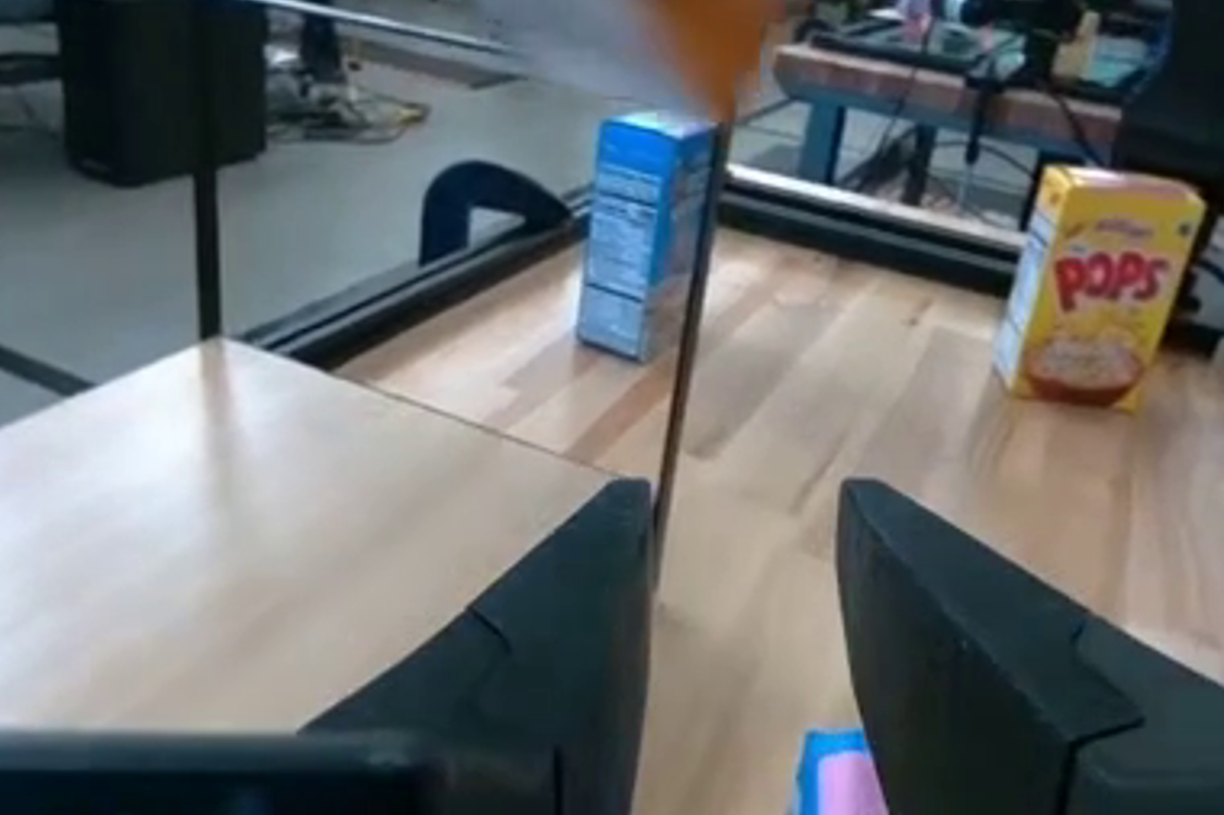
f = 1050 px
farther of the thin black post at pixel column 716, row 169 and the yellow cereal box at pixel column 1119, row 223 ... the yellow cereal box
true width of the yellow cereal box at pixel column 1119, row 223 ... 8 cm
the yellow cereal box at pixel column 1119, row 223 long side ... 13 cm
